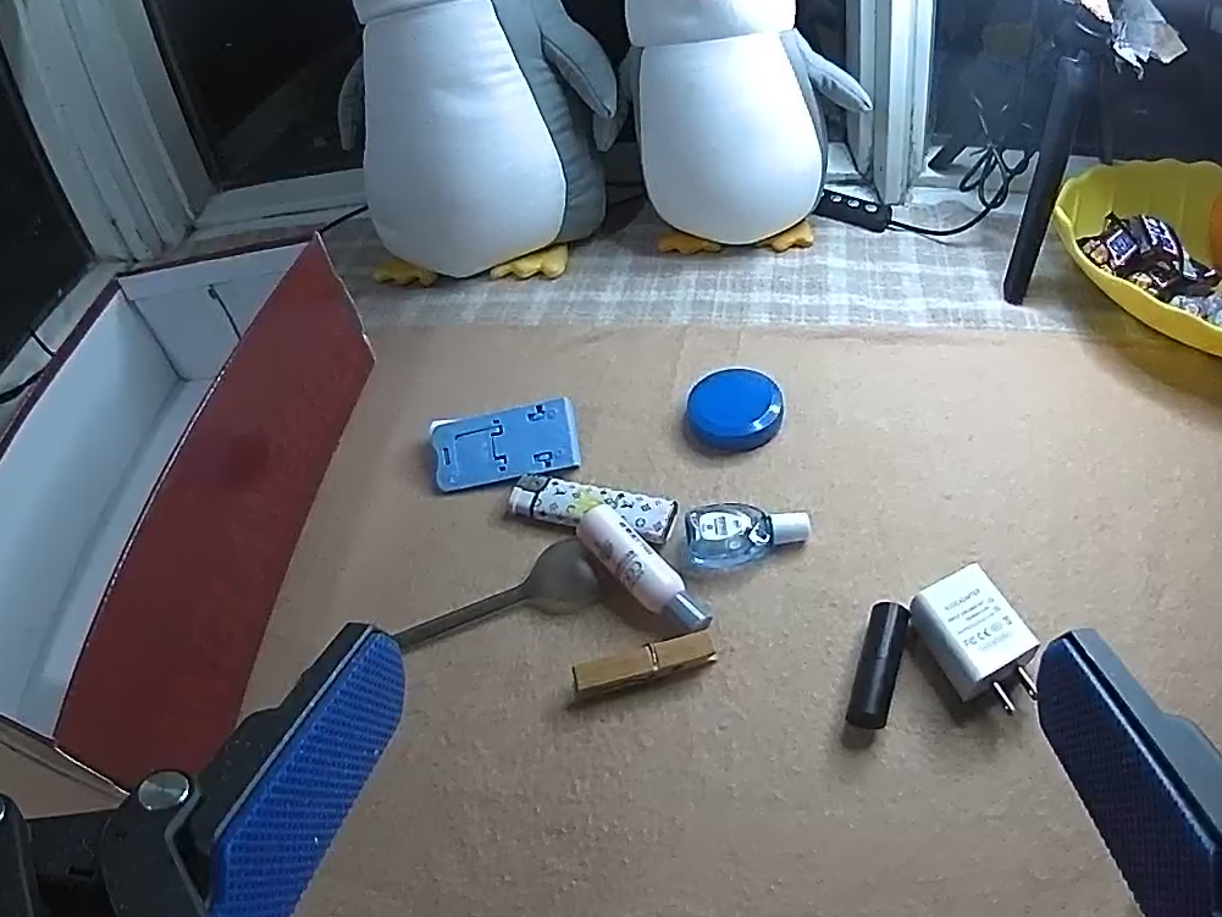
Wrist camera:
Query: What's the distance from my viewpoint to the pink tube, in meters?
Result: Around 0.315 m.
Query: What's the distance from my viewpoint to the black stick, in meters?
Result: Around 0.285 m.
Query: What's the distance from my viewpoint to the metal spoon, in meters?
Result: Around 0.332 m.
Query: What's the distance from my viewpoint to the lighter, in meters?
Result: Around 0.354 m.
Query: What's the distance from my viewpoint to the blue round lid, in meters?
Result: Around 0.385 m.
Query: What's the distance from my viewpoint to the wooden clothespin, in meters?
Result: Around 0.293 m.
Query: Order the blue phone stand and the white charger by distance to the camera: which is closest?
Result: The white charger.
